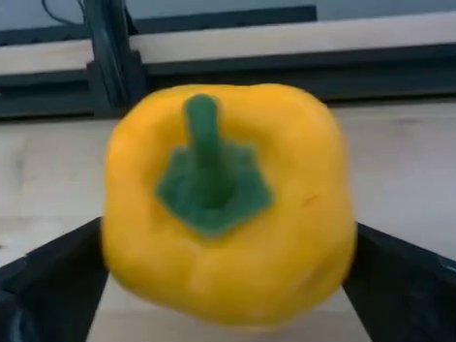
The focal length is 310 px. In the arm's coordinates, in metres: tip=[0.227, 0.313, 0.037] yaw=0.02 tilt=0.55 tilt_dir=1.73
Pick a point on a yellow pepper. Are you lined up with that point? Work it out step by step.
Yellow pepper: pixel (228, 202)
Going straight down, the gripper lands at: (219, 232)
Error right in the picture ≈ 0.002 m
Error up in the picture ≈ 0.007 m
Picture right, in the arm's axes = (cos(yaw), sin(yaw)) = (cos(0.02), sin(0.02)) = (1.000, 0.020)
Picture up, in the arm's axes = (-sin(yaw), cos(yaw)) = (-0.020, 1.000)
Move = error right · picture right + error up · picture up = 0.002 · (1.000, 0.020) + 0.007 · (-0.020, 1.000) = (0.002, 0.007) m
Goal = tip + move = (0.227, 0.313) + (0.002, 0.007) = (0.229, 0.320) m
Length of the move = √(0.002² + 0.007²) = 0.007 m
Lined up (within 0.02 m)? 0.007 < 0.02, so yes
